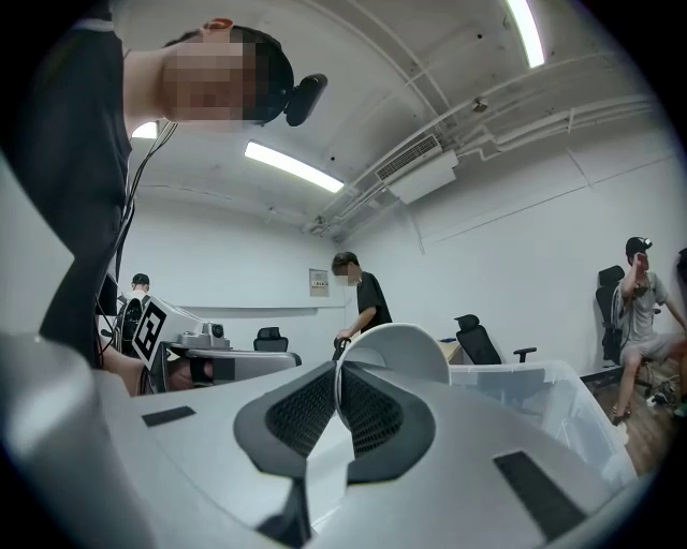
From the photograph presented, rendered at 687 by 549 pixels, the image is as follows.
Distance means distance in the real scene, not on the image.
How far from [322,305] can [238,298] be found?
1.472 meters

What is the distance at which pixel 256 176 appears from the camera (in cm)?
201.6

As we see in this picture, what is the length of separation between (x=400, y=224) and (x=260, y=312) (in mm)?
2696

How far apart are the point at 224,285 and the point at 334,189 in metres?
2.003

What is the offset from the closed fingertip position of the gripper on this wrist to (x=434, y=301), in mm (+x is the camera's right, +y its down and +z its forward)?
(1323, 287, 2002)

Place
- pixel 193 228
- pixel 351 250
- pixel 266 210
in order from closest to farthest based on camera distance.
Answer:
pixel 193 228 → pixel 266 210 → pixel 351 250

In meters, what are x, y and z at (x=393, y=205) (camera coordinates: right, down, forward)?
(0.940, -1.316, 2.716)

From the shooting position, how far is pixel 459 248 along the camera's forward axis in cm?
190.8

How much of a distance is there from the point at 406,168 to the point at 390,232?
1.179 meters

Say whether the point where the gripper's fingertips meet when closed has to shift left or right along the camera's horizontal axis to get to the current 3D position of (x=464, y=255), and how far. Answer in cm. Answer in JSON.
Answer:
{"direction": "right", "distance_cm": 164.7}

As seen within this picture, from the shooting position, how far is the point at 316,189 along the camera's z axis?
2.485m

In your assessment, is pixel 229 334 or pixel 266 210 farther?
pixel 266 210

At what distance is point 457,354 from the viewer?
1.400 m

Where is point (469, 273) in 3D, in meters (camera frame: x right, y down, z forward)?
(1.666, -0.052, 1.791)

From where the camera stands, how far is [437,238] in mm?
2152

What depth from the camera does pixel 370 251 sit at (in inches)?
121.38

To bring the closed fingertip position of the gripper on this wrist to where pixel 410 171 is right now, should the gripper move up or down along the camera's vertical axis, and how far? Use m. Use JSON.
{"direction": "up", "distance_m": 1.451}

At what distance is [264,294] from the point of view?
2.362m

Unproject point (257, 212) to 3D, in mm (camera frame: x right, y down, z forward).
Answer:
(-1422, -1102, 2455)

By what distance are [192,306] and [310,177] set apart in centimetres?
221.4

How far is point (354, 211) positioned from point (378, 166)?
1.083 meters

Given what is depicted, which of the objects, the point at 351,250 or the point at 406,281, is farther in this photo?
the point at 351,250

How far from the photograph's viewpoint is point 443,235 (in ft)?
6.824

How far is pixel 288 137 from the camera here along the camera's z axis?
1.642m

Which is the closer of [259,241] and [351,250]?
[259,241]

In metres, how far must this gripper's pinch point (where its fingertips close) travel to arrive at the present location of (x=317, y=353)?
2.957

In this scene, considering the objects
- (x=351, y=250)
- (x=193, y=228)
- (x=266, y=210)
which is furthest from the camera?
(x=351, y=250)
